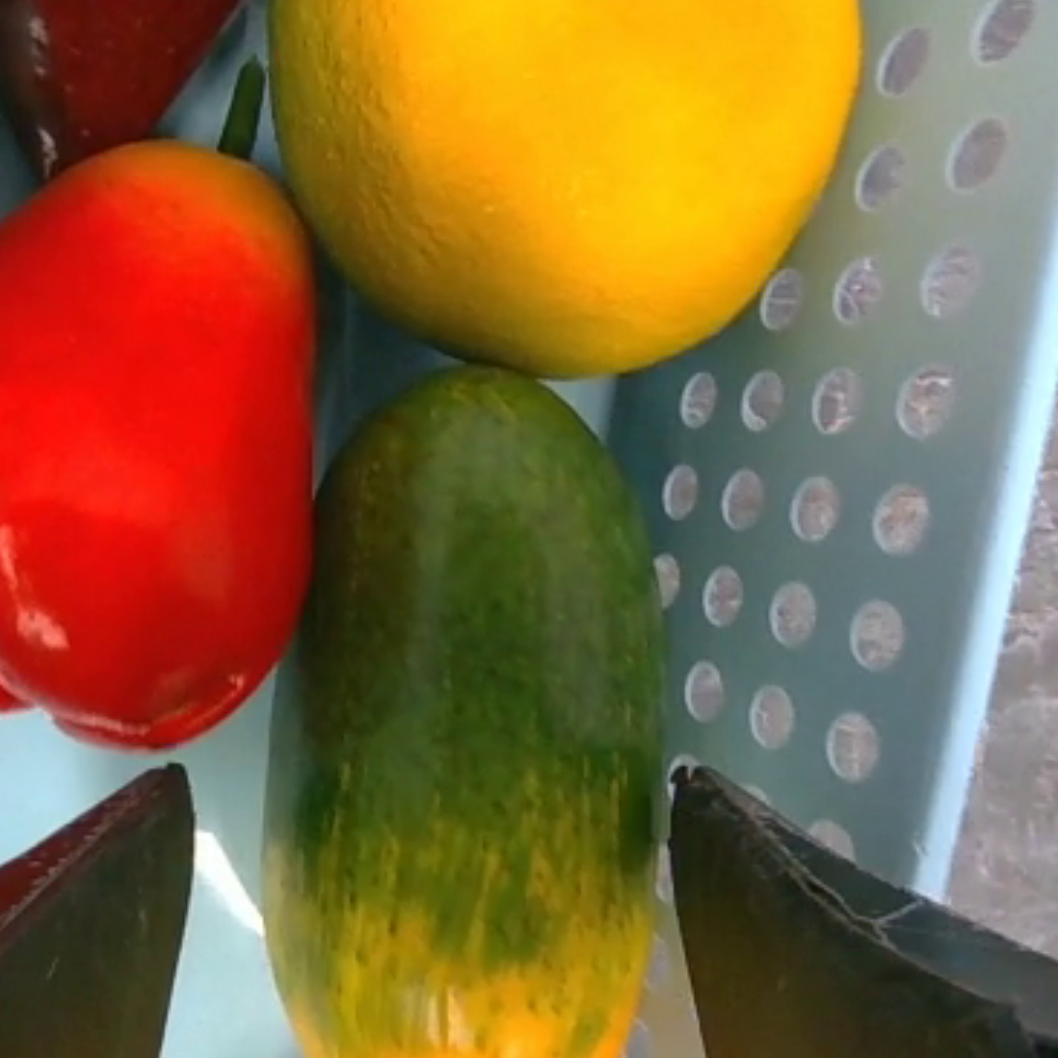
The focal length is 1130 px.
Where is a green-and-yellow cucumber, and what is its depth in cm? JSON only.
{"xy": [472, 738], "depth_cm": 13.5}
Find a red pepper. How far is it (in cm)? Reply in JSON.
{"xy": [67, 449], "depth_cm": 11.7}
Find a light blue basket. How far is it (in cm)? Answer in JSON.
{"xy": [848, 539], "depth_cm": 14.8}
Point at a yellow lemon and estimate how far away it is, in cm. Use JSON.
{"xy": [559, 128], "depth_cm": 12.4}
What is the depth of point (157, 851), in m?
0.129
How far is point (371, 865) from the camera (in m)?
0.139
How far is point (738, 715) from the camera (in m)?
0.167
